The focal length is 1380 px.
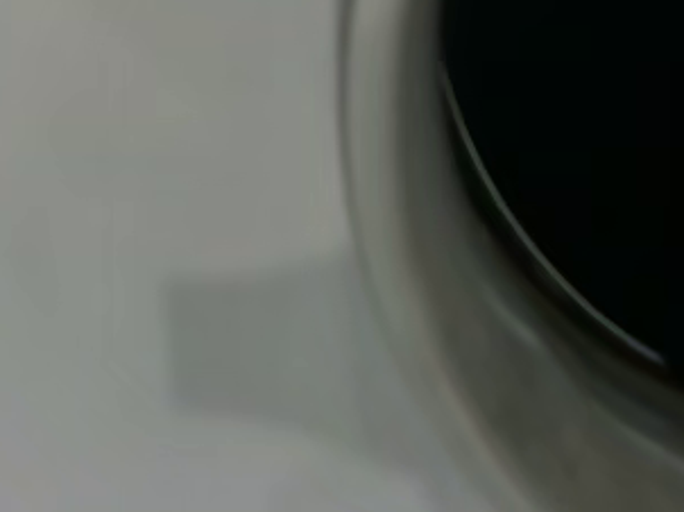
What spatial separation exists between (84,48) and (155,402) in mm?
55

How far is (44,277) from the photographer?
203 millimetres

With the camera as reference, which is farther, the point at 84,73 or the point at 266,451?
the point at 266,451

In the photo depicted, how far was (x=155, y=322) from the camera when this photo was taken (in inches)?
7.99

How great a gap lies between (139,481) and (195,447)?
1.2 cm

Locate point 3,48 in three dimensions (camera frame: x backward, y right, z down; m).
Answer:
(-0.189, -0.046, -0.028)

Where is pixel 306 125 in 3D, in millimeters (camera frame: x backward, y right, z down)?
(-187, -5, -17)

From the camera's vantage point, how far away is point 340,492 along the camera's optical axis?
0.211 m

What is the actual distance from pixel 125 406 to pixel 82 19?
2.35 inches

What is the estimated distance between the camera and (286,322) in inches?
7.86

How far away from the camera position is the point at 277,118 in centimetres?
18.7

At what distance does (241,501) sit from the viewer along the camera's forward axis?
0.214 meters

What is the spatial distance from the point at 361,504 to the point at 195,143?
6.2cm

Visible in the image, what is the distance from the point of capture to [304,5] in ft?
0.591

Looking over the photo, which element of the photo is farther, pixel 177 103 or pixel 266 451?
pixel 266 451

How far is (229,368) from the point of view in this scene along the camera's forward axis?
204 mm

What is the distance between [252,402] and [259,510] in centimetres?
2.0

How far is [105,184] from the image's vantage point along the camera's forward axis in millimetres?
195

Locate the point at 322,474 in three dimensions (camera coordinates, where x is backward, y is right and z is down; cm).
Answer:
(-21.0, -0.3, 3.3)

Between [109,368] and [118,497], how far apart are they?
23 millimetres
